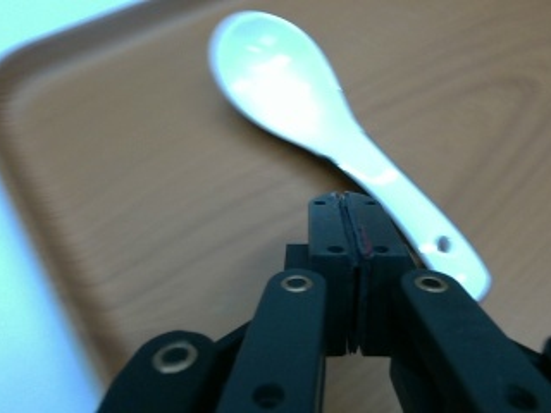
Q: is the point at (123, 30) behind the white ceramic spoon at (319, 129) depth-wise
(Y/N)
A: Y
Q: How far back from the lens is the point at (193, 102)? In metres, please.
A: 0.180
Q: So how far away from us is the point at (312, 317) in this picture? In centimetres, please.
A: 6.3
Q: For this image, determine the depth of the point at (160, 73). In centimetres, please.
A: 18.7
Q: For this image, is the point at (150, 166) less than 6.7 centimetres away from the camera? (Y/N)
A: N
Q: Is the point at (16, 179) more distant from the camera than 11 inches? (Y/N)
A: N
